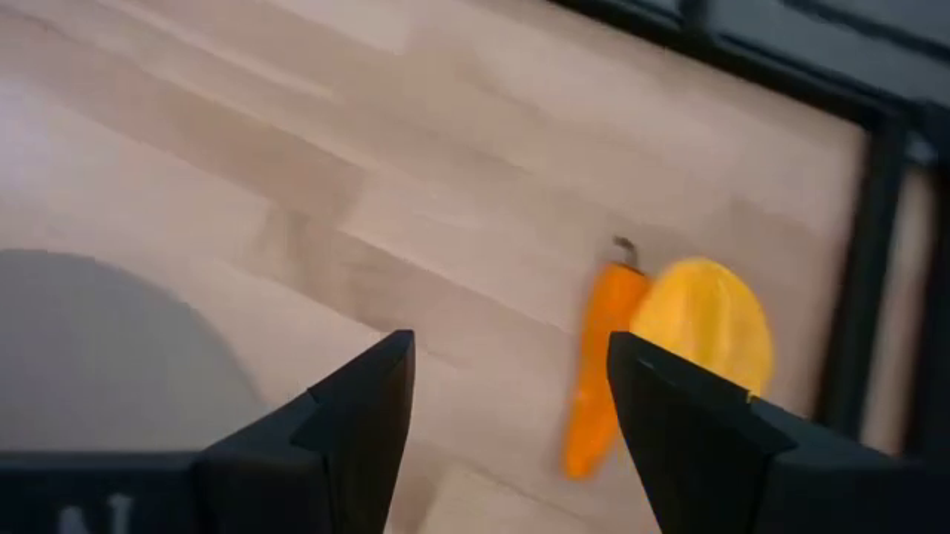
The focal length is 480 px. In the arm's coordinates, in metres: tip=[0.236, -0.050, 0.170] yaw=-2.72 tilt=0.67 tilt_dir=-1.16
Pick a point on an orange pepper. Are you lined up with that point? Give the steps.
Orange pepper: pixel (621, 287)
Where the gripper would land, going straight down: (490, 389)
Offset right in the picture: about 0.077 m
Offset up in the picture: about 0.057 m
Picture right, in the arm's axes = (cos(yaw), sin(yaw)) = (cos(-2.72), sin(-2.72)) = (-0.912, -0.409)
Picture up, in the arm's axes = (-sin(yaw), cos(yaw)) = (0.409, -0.912)
Move = offset right * picture right + offset up * picture up = 0.077 * (-0.912, -0.409) + 0.057 * (0.409, -0.912) = (-0.047, -0.083) m
Target = tip + move = (0.236, -0.050) + (-0.047, -0.083) = (0.189, -0.133) m
Distance to move = sqrt((-0.047)^2 + (-0.083)^2) = 0.095 m
Lined up (within 0.02 m)? 0.095 >= 0.02, so no
